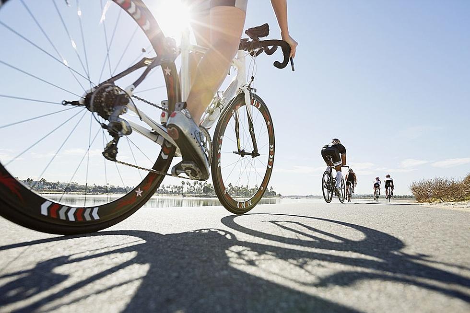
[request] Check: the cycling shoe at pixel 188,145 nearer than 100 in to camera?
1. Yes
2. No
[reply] 1
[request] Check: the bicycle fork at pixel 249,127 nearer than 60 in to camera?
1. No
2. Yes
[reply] 1
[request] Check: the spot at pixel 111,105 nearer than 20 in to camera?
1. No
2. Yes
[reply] 1
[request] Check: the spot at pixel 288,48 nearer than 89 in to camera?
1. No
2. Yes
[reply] 2
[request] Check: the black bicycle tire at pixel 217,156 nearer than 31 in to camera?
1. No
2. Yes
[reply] 1
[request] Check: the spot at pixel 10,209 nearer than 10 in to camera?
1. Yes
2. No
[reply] 2
